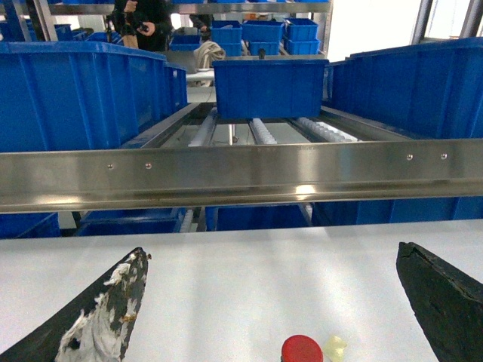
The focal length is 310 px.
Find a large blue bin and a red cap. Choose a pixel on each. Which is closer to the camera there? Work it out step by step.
Large blue bin: pixel (74, 94), depth ~ 43.1 cm
Red cap: pixel (299, 348), depth ~ 28.5 cm
Comparison: 28.5 < 43.1
Answer: red cap
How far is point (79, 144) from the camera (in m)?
0.46
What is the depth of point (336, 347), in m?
0.37
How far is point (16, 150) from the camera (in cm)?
45.9
